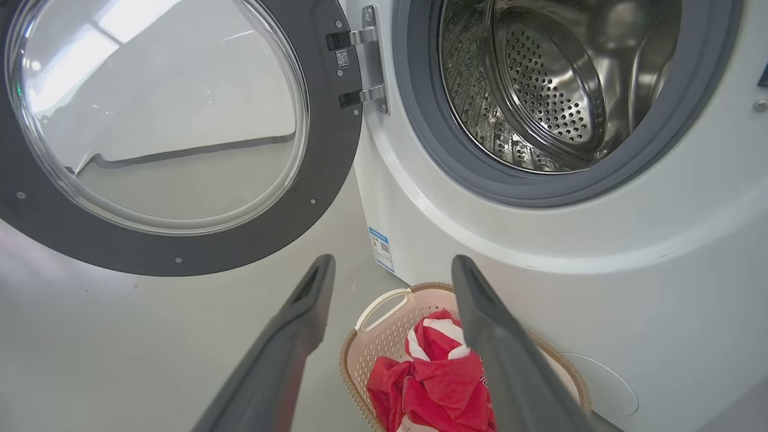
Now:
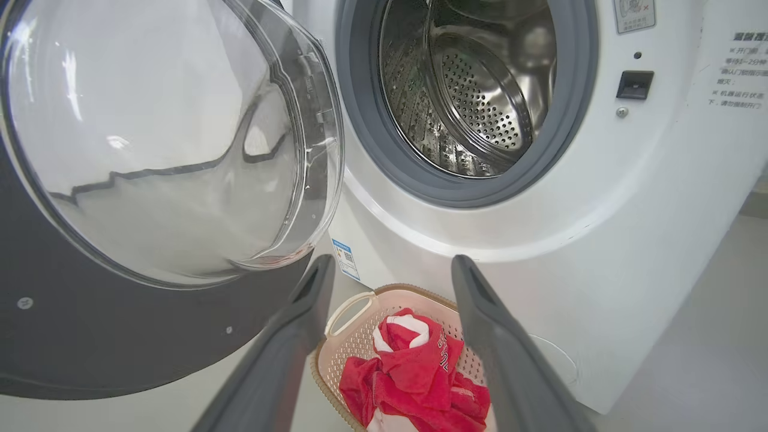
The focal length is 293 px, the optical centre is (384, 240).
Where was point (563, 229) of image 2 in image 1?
[652, 245]
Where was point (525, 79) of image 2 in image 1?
[604, 62]
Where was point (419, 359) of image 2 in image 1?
[458, 372]
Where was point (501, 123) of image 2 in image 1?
[568, 112]
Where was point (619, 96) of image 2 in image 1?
[761, 84]
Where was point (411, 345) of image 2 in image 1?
[450, 357]
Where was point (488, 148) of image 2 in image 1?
[548, 139]
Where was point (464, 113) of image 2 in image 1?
[524, 99]
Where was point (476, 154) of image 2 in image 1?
[535, 145]
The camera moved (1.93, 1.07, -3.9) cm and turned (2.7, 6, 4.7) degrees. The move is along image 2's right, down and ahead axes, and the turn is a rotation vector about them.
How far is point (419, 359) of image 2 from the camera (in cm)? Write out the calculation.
Same point in image 1: (458, 372)
Lens distortion: small
With the camera's turn undone = (458, 372) rotated by (-2.7, -6, -4.7) degrees = (438, 380)
Parallax in y = 380 - 359 = 21 px
Pixels from centre = 380 - 240 = 140 px
Depth = (focal length · move down - pixels from centre · move ahead) / parallax = (293 · 1.07 - 140 · (-3.9)) / 21 = (313.51 - (-546)) / 21 = 859.51 / 21 = 40.9 cm
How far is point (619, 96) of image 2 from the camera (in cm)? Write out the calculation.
Same point in image 1: (761, 84)
Lens distortion: too large to triangulate
Depth ≈ 24.8 cm
